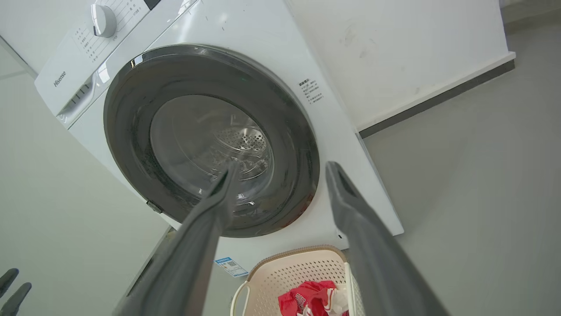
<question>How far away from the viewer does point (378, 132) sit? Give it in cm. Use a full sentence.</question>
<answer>The z-distance from the camera to point (378, 132) is 104 centimetres.</answer>
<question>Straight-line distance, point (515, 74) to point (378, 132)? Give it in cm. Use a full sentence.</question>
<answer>The actual distance between point (515, 74) and point (378, 132) is close to 56 centimetres.</answer>
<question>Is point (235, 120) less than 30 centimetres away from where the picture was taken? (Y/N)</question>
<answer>N</answer>
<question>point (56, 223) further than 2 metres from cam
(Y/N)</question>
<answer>N</answer>
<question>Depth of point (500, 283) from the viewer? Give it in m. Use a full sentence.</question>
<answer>Point (500, 283) sits 0.41 metres from the camera.</answer>
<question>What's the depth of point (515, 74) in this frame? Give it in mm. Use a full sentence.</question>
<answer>The camera is separated from point (515, 74) by 798 millimetres.</answer>
